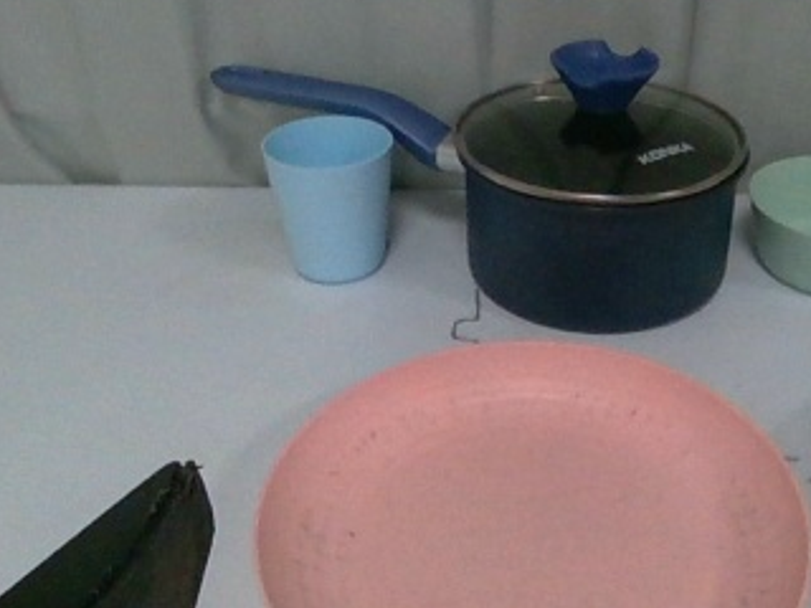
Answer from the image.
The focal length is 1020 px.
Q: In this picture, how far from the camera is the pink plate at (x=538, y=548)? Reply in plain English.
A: About 17.2 inches.
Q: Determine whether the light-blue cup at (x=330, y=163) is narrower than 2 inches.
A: No.
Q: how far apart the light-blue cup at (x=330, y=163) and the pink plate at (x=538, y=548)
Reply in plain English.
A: Around 11.6 inches, point to point.
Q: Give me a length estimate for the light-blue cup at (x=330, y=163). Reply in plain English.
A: Roughly 4.0 inches at its longest.
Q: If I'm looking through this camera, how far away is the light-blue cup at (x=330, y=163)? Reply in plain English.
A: Roughly 24.8 inches from the viewpoint.
